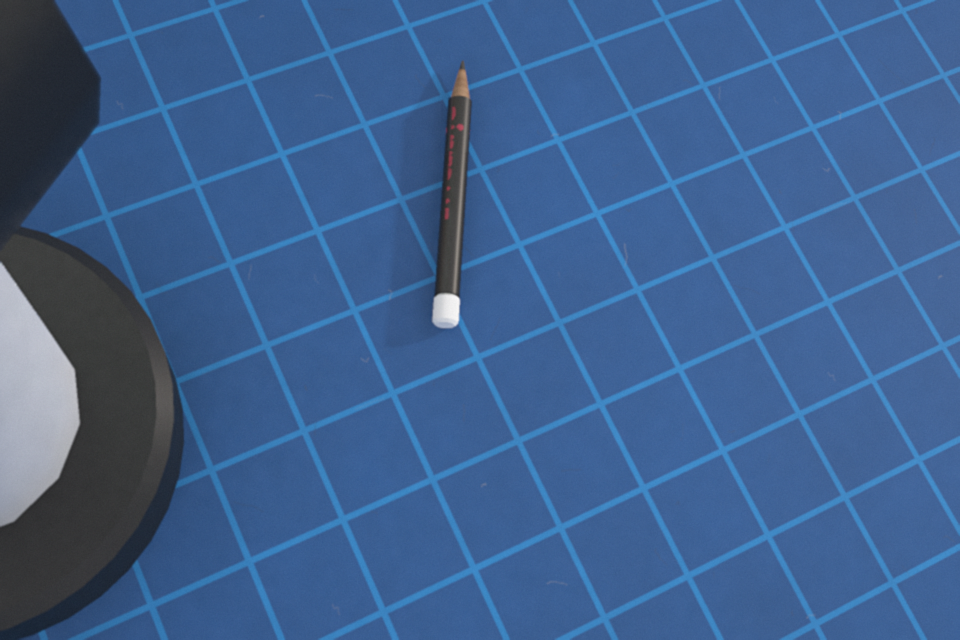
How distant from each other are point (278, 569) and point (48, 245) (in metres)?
0.112

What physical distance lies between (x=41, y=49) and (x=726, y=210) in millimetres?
268

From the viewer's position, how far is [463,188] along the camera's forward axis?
0.369m

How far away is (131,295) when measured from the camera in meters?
0.318

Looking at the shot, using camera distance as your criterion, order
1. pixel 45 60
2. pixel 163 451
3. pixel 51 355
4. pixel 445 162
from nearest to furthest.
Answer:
pixel 45 60
pixel 51 355
pixel 163 451
pixel 445 162

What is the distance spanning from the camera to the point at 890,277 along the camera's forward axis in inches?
15.29

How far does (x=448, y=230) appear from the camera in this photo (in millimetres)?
363

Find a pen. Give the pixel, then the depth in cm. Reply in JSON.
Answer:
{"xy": [453, 205], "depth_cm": 36.6}

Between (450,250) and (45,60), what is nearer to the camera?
(45,60)

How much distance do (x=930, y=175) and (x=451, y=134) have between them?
0.171 m

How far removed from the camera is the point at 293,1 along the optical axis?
0.391 meters

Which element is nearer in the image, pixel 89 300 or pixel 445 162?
pixel 89 300

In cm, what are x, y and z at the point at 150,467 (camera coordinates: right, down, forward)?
(-8.7, 3.9, 30.1)

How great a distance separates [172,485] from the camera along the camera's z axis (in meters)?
0.324

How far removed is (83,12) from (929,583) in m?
0.327

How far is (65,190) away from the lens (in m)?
0.358

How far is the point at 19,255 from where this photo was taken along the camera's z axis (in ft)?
1.029

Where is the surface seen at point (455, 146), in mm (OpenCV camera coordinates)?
(-8, -56, 373)
